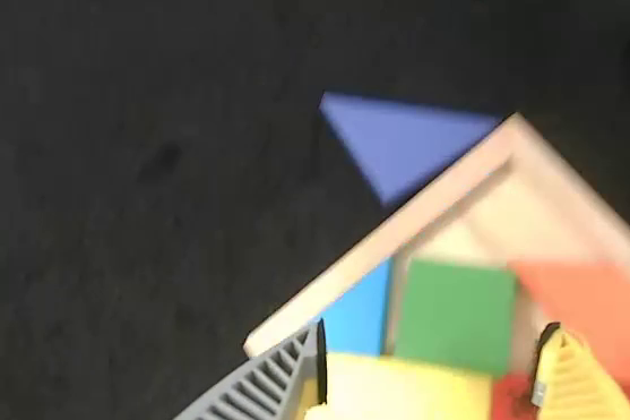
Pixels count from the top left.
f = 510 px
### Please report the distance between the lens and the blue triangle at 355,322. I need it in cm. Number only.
17.6

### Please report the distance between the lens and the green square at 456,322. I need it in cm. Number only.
17.1

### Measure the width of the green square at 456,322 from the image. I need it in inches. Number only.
1.4

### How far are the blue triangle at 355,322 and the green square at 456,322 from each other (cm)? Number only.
3.4

